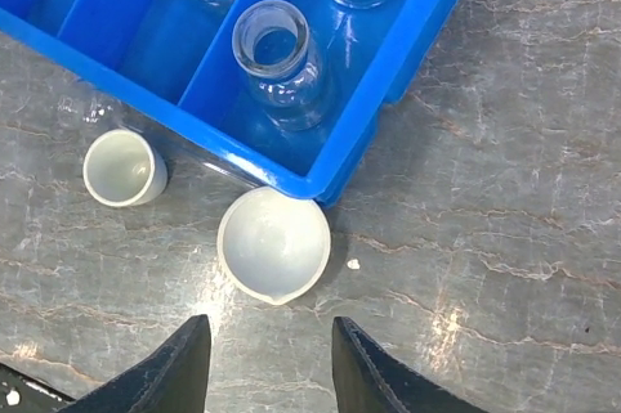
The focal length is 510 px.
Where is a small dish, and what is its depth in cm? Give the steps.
Position in the image: (125, 169)
Opposite edges: (93, 142), (150, 199)
Size in pixels = sqrt((150 - 93)**2 + (199 - 142)**2) = 81 px
True size ~ 4.8 cm
Distance = focal length * true size / size in pixels = 510 * 4.8 / 81 = 30.2 cm
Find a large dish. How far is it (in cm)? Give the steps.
Position in the image: (273, 246)
Opposite edges: (217, 230), (327, 263)
Size in pixels = sqrt((327 - 217)**2 + (263 - 230)**2) = 115 px
True size ~ 6.6 cm
Distance = focal length * true size / size in pixels = 510 * 6.6 / 115 = 29.3 cm
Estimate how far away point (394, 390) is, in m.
0.090
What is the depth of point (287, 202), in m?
0.285
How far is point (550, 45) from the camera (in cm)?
27.6
